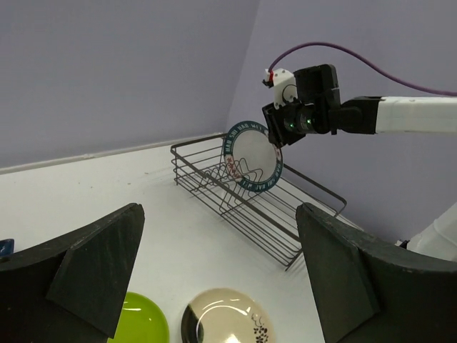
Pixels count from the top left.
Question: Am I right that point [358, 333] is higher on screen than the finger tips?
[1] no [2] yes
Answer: 1

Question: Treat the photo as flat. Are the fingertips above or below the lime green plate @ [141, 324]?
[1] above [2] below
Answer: 1

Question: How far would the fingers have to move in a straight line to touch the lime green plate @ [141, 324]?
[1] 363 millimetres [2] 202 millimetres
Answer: 1

